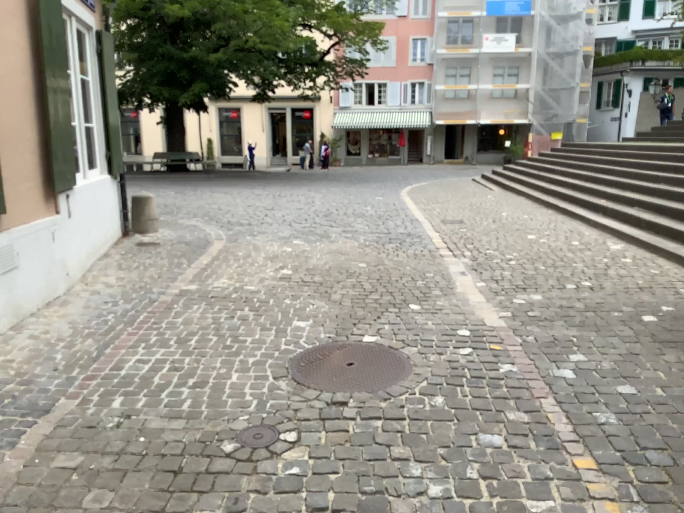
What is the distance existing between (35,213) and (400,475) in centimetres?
340

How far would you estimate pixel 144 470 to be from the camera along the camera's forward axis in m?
2.22

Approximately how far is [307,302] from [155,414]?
1768mm

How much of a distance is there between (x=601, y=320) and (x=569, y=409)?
53.5 inches

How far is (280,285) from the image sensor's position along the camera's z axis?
4605mm

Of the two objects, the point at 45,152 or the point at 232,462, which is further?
the point at 45,152

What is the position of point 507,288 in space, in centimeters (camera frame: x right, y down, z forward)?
(139, 26, 454)

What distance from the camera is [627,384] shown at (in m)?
2.89

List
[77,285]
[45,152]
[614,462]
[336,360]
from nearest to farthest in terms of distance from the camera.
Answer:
[614,462] → [336,360] → [45,152] → [77,285]

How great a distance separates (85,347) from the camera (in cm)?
336

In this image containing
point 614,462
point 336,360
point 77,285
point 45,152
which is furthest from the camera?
point 77,285

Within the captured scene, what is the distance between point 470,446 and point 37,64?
3921mm

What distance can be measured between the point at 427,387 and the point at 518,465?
2.36ft

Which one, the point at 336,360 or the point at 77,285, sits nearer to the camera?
the point at 336,360

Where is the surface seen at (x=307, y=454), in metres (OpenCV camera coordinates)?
(-0.12, 0.82, 2.33)

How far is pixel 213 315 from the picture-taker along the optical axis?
3.91 metres

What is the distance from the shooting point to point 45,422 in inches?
101

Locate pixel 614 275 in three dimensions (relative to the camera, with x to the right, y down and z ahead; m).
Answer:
(2.43, 0.16, 4.90)

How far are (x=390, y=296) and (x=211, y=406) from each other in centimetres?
200

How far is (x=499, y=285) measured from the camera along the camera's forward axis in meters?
4.61

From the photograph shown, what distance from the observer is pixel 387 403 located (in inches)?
108

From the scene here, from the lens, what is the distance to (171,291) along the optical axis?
441 cm
